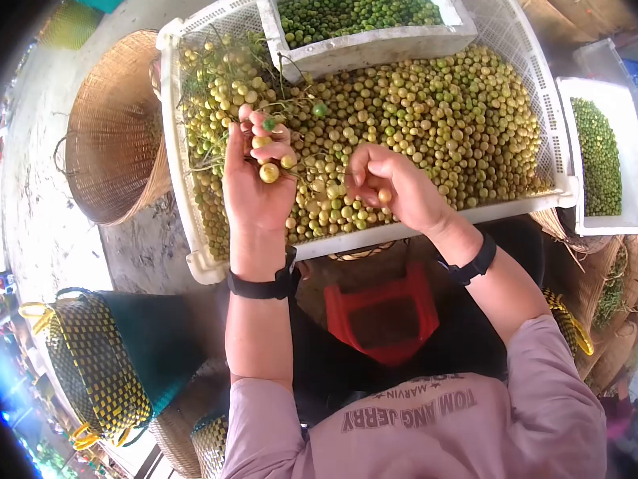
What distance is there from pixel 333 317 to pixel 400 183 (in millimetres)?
627

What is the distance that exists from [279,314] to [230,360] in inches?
4.40

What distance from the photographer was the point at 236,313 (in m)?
0.28

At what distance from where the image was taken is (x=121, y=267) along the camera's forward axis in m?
1.13

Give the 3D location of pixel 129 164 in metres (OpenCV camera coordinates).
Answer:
(-0.835, -0.330, 0.792)

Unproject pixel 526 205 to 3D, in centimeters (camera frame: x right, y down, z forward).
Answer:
(37.6, -6.8, 32.5)

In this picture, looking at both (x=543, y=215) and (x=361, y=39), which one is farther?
(x=543, y=215)

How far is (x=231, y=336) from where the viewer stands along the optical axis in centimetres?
29.3

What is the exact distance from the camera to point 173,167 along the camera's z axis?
39.7cm

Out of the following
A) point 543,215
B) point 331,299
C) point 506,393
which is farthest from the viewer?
point 331,299

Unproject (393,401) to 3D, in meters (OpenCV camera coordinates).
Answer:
(0.084, 0.192, 0.235)

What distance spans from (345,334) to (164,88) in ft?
2.53

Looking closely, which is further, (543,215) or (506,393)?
(543,215)

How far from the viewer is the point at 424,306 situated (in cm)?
65.3

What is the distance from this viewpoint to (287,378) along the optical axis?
0.33 m

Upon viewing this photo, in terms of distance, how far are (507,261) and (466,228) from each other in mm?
72

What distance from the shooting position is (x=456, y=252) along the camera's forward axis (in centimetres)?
25.9

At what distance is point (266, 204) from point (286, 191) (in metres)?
0.03

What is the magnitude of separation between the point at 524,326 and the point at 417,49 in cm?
44.2

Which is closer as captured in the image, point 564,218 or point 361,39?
point 361,39

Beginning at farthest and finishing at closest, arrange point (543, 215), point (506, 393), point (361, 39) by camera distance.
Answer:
point (543, 215) > point (361, 39) > point (506, 393)

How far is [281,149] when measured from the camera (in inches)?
9.17

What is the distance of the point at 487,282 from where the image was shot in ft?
0.80
